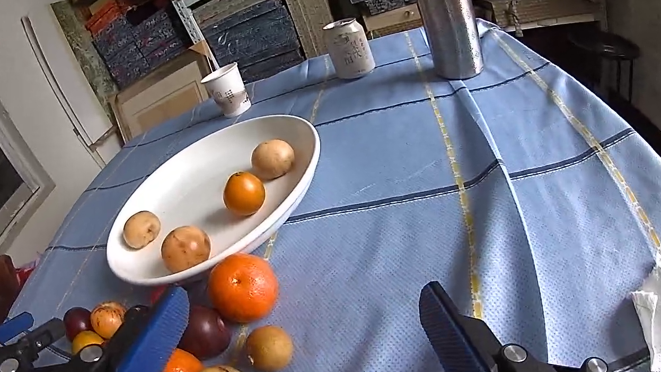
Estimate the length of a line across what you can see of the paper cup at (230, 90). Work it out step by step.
True size ≈ 5.9 cm
Endpoints: (213, 99), (243, 84)
Size in pixels = √((243 - 213)² + (99 - 84)²) = 34 px
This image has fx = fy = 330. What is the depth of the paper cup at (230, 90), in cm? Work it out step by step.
Depth = focal length × true size / size in pixels = 330 × 5.9 / 34 = 57.3 cm
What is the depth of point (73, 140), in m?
1.30
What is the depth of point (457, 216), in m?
0.21
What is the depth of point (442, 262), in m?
0.19
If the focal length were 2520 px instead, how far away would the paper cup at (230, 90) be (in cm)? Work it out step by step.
Depth = focal length × true size / size in pixels = 2520 × 5.9 / 34 = 437.3 cm
